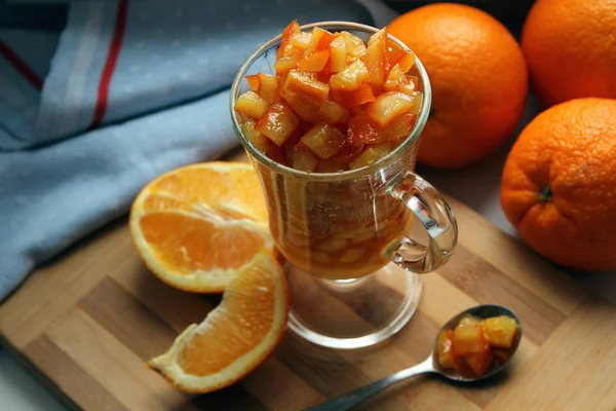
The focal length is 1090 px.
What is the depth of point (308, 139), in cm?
38.7
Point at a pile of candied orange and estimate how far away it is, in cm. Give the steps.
Location: (332, 101)
Endpoints: (239, 121), (416, 82)
Size in pixels = sqrt((416 - 239)^2 + (121 - 82)^2) = 181 px
True size: about 6.5 cm
Distance = focal length * true size / size in pixels = 1090 * 6.5 / 181 = 39.1 cm
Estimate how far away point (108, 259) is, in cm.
49.6
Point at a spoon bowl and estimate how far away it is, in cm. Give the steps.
Location: (478, 314)
Endpoints: (440, 374), (510, 309)
Size in pixels = sqrt((510 - 440)^2 + (374 - 309)^2) = 96 px
True size: about 4.0 cm
Distance = focal length * true size / size in pixels = 1090 * 4.0 / 96 = 45.4 cm
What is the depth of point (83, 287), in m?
0.489
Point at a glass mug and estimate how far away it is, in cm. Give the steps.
Location: (351, 228)
Endpoints: (305, 28), (376, 342)
Size in pixels = sqrt((376 - 305)^2 + (342 - 28)^2) = 322 px
True size: about 12.8 cm
Distance = focal length * true size / size in pixels = 1090 * 12.8 / 322 = 43.3 cm
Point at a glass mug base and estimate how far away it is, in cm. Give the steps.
Location: (351, 306)
Endpoints: (289, 312), (419, 299)
Size in pixels = sqrt((419 - 289)^2 + (312 - 299)^2) = 131 px
True size: about 5.8 cm
Distance = focal length * true size / size in pixels = 1090 * 5.8 / 131 = 48.3 cm
